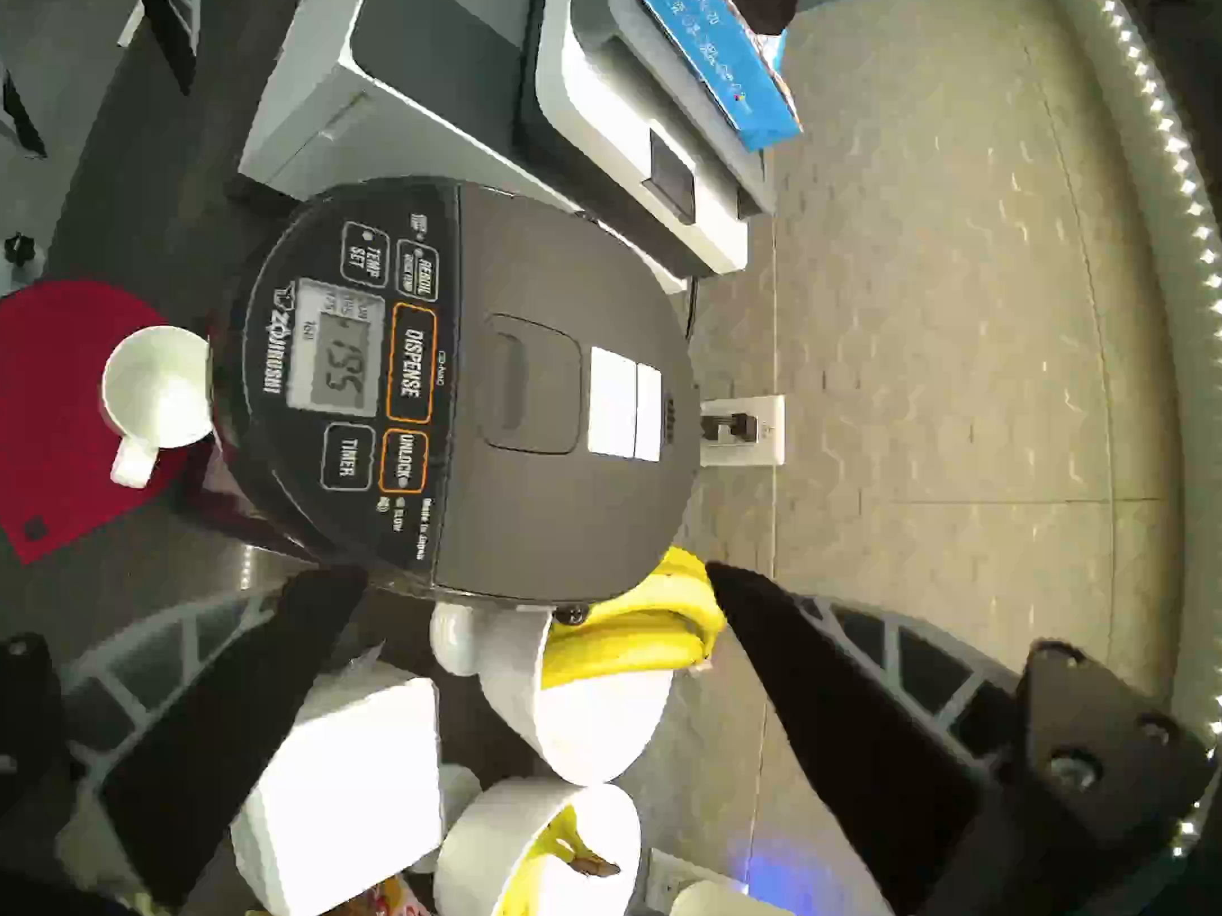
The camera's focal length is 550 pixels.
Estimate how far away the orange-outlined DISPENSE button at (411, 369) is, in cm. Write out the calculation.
True size ≈ 4.5 cm
Edges: (408, 422), (415, 305)
Apparent size = √((415 - 408)² + (422 - 305)²) = 117 px
Depth = focal length · true size / apparent size = 550 · 4.5 / 117 = 21.2 cm
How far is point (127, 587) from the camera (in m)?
0.39
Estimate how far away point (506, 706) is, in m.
0.46
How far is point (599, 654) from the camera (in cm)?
45.4
